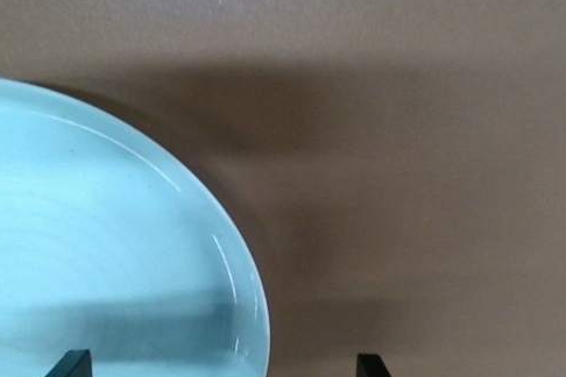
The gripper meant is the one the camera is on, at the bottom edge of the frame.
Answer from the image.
Q: Does pointing the jaws straight at the plate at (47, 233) require an upward or a downward shift in the gripper camera image? Answer in JSON.
A: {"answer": "up"}
Q: Does reaching the plate mean moving the hand left or right? Answer in JSON.
A: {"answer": "left"}
